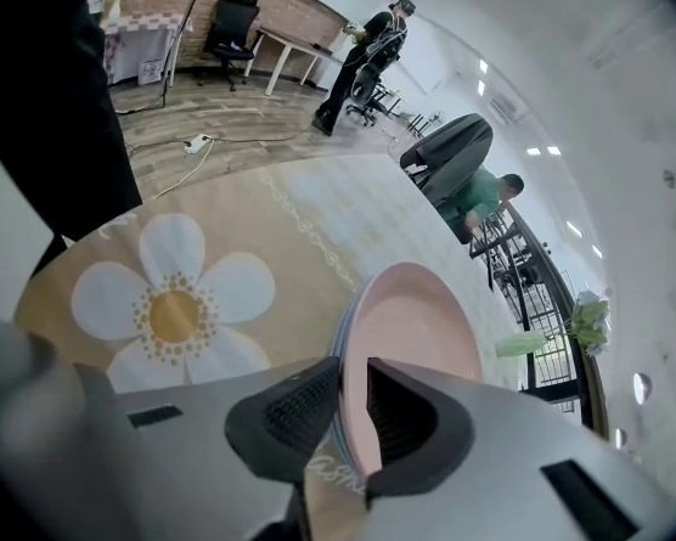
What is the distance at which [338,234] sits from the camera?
24.0 centimetres

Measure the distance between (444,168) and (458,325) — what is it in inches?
47.72

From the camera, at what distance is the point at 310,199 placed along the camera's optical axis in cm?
24.1

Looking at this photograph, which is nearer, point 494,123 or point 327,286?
point 327,286

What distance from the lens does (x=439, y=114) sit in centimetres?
374.5

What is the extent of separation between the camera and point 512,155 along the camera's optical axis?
2.87 m

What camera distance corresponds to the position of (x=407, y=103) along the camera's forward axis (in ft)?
12.85

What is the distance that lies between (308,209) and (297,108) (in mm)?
2806

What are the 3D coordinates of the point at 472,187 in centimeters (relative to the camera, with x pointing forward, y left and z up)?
(107.1, -97.3, 61.1)

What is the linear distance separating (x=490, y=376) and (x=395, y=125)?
6369 millimetres

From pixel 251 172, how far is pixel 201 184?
65mm

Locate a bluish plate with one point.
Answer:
(339,330)

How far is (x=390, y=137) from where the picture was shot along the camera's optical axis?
3473mm

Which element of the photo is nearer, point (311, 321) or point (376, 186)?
point (311, 321)

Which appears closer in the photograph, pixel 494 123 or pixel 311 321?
pixel 311 321

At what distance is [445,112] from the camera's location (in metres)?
3.62

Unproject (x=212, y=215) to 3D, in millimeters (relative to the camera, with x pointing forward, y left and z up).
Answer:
(165, 128, 54)

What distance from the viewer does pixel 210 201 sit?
0.557 ft
